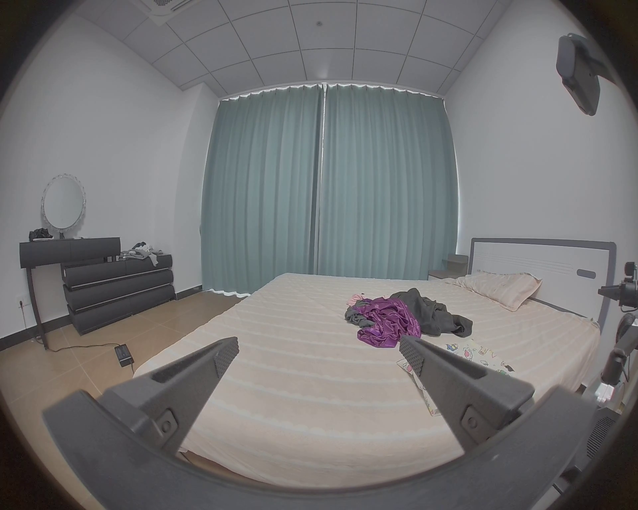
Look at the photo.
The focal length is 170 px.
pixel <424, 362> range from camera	7cm.
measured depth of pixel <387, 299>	71cm.
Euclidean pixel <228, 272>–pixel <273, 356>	191cm.
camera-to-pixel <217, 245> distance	203cm.
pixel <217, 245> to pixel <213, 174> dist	96cm.
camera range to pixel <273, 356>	45cm.
